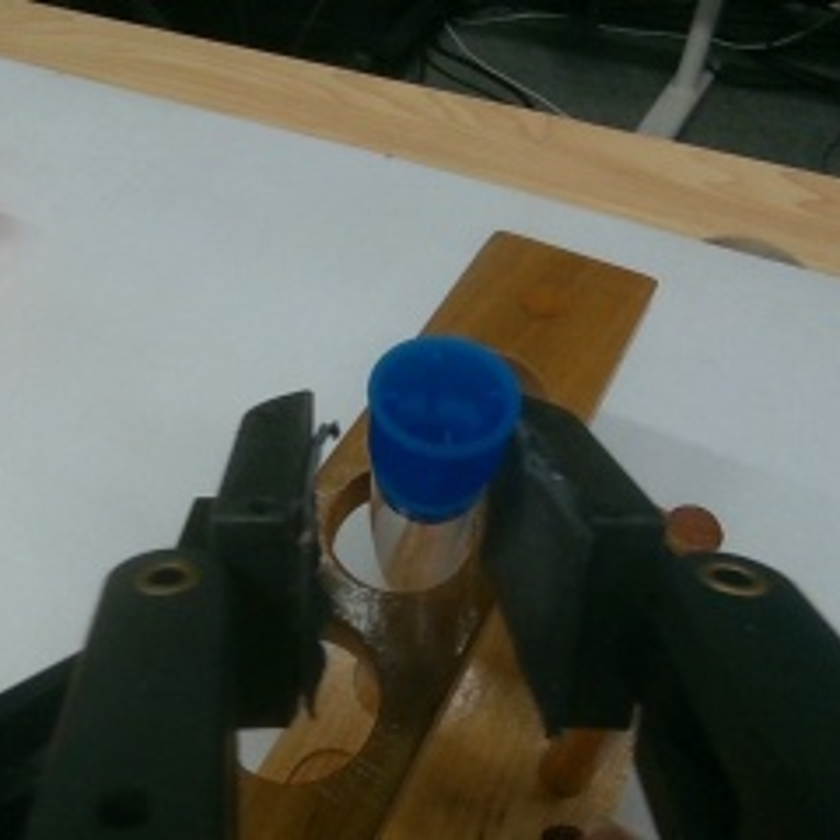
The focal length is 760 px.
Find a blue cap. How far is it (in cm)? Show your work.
Position in the image: (446, 390)
Edge pixels: (444, 337), (444, 519)
Apparent size = 519 - 337 = 182 px
True size: about 1.8 cm
Depth = focal length * true size / apparent size = 760 * 1.8 / 182 = 7.5 cm
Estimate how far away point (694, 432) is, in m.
0.230
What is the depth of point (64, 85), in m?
0.394
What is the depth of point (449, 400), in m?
0.071
